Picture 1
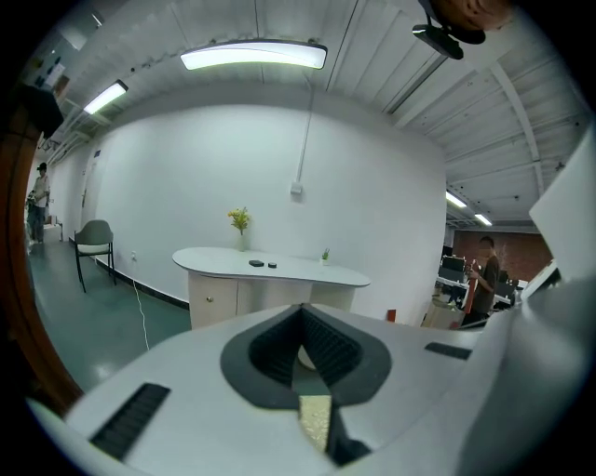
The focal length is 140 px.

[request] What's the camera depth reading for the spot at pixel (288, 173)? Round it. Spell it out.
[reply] One hundred thirteen centimetres.
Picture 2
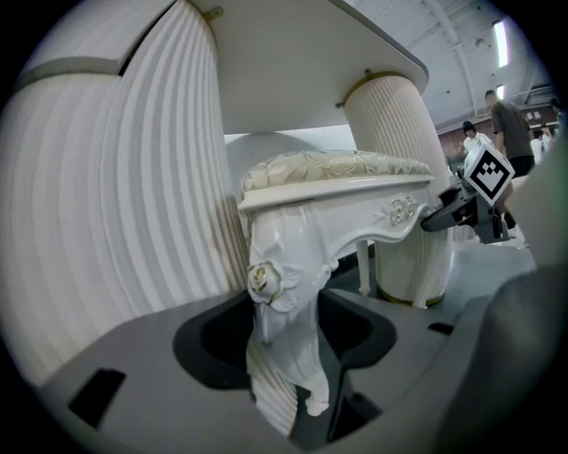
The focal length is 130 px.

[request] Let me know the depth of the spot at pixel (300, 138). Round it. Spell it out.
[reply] Fifty-seven centimetres.
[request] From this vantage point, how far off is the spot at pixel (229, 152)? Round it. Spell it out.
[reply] Fifty centimetres.
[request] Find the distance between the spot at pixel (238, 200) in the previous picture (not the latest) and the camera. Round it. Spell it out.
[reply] One hundred ten centimetres.
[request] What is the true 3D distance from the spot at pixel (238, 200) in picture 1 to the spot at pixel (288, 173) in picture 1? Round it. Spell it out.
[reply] Forty-eight centimetres.
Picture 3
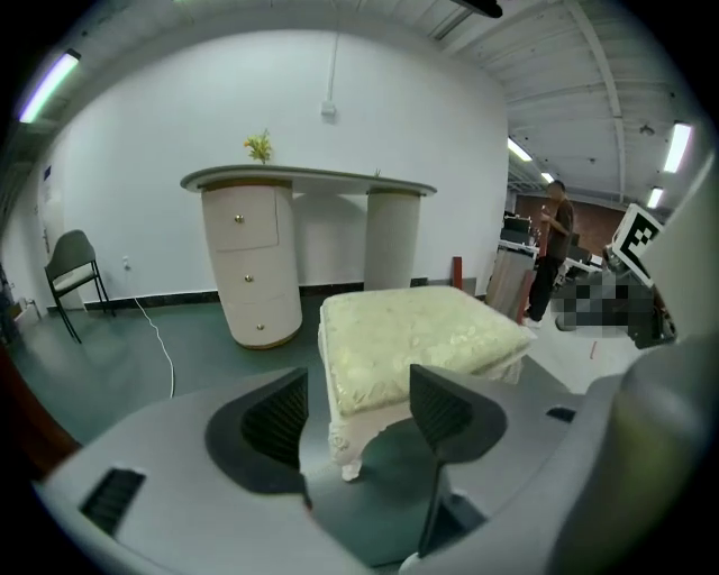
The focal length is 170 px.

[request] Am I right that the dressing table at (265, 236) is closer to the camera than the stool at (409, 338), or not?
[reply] Nope.
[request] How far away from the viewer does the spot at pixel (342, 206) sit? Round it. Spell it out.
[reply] One hundred seven centimetres.
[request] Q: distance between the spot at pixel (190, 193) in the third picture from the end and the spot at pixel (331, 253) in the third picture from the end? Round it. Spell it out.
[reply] One hundred thirty-eight centimetres.
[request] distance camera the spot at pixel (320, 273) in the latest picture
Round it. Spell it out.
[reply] One hundred twenty-one centimetres.
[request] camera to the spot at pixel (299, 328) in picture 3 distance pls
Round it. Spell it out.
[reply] Eighty-eight centimetres.
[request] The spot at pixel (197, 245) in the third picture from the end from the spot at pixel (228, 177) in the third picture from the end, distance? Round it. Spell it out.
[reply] Sixty-seven centimetres.
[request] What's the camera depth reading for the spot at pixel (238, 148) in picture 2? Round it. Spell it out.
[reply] Fifty-one centimetres.
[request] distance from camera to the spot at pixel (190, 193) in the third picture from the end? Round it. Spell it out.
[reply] One hundred five centimetres.
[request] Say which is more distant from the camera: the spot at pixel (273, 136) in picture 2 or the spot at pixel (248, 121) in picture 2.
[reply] The spot at pixel (273, 136) in picture 2.
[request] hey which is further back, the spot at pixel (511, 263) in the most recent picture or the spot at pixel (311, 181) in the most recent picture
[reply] The spot at pixel (511, 263) in the most recent picture.
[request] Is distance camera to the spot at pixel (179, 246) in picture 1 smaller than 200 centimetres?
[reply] Yep.
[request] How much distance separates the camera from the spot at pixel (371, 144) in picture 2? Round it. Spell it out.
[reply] Thirty-one centimetres.
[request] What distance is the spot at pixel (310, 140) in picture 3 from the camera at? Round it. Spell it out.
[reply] Eighty-five centimetres.
